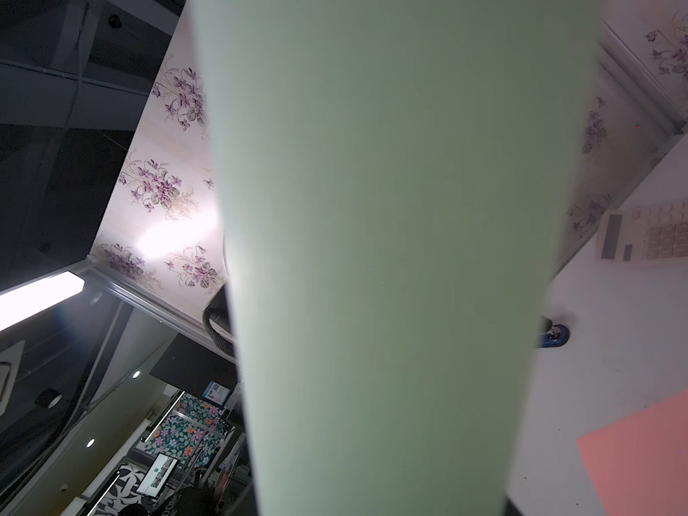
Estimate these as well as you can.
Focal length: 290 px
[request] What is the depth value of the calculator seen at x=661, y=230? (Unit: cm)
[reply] 43
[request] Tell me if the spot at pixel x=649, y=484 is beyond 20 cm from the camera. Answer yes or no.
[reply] Yes
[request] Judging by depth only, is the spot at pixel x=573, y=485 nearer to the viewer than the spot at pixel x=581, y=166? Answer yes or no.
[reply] Yes
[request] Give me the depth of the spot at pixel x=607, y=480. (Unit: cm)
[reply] 35
